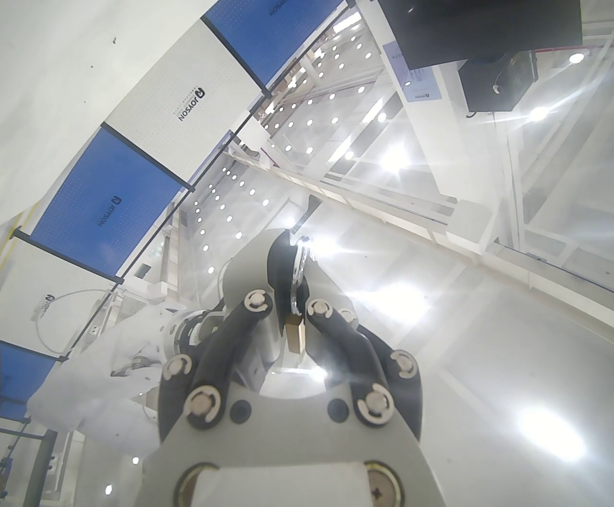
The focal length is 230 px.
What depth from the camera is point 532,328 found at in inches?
157.51

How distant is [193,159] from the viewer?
256.6 centimetres

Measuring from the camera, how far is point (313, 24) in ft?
7.770

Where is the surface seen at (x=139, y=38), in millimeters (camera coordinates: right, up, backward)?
(-210, 284, -275)

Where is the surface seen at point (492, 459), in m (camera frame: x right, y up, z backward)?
(3.434, -3.636, -3.611)

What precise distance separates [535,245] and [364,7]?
16.040 ft

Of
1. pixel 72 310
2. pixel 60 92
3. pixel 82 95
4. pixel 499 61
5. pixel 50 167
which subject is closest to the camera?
pixel 60 92

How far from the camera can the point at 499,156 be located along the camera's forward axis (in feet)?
11.038

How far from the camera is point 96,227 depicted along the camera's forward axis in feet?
8.185

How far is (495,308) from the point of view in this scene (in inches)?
176.11

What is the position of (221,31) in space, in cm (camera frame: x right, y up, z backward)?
(-76.4, 220.6, -214.4)

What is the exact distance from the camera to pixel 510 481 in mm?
3311

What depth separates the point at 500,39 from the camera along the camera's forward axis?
142.0 centimetres

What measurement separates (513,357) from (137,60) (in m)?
6.058

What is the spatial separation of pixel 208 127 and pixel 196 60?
61.8 cm

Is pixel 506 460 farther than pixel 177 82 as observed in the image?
Yes

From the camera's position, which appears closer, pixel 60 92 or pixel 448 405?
pixel 60 92

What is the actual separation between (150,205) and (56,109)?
2.801 metres

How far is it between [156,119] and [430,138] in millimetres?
3770

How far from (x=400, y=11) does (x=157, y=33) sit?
2492 mm

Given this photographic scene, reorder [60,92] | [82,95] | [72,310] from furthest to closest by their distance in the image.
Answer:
[72,310] > [82,95] > [60,92]

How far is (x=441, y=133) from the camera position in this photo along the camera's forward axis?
327.5cm

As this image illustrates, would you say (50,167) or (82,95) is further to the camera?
(50,167)
